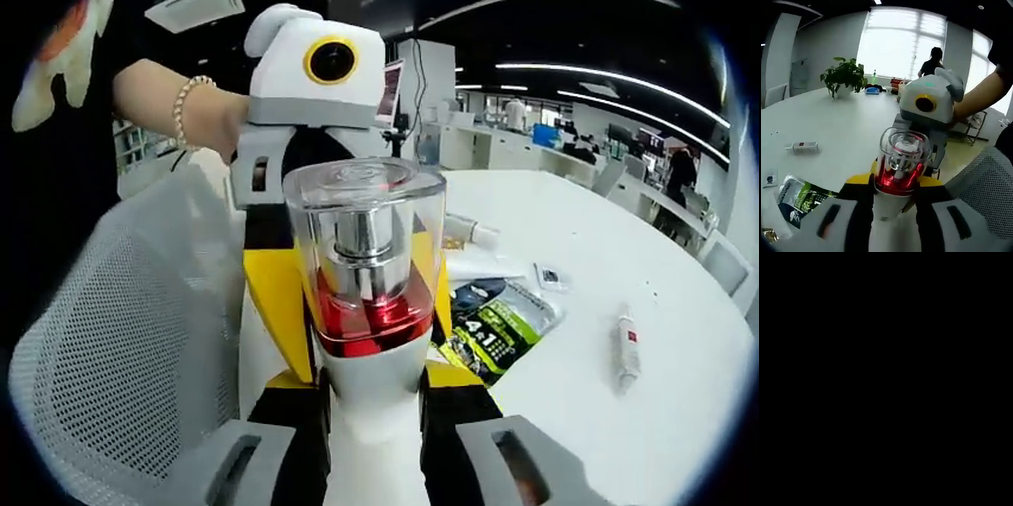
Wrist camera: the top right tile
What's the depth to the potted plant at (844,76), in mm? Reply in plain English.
The z-distance from the camera to the potted plant at (844,76) is 691 millimetres.
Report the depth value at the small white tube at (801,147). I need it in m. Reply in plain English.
From the lens, the small white tube at (801,147) is about 0.240 metres away.
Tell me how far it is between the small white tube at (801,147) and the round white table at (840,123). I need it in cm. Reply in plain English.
The distance separating the small white tube at (801,147) and the round white table at (840,123) is roughly 22.8 centimetres.
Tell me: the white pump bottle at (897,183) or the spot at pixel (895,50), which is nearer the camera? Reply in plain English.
The white pump bottle at (897,183) and the spot at pixel (895,50) differ in depth, and the closer of them is the white pump bottle at (897,183).
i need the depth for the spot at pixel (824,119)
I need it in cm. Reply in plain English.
The spot at pixel (824,119) has a depth from the camera of 47.1 centimetres.
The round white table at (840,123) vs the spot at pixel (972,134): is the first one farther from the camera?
No.
